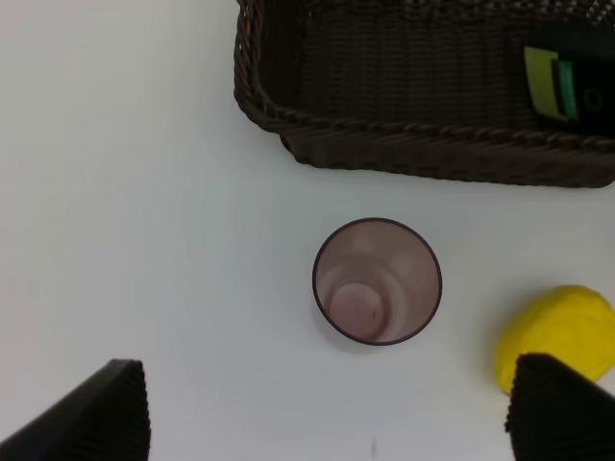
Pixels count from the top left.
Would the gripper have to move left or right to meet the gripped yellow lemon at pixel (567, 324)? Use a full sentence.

The gripped yellow lemon at pixel (567, 324) is positioned to the gripper's right.

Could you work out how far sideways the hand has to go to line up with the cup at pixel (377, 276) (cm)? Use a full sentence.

The lateral offset of the cup at pixel (377, 276) from the gripper fingertips is 4.3 centimeters to the right.

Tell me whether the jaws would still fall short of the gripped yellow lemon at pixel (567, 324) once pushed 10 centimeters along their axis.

Yes.

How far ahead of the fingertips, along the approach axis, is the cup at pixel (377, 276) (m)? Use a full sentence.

Only counting the approach direction, the cup at pixel (377, 276) is forward of the fingertip plane by 0.261 meters.

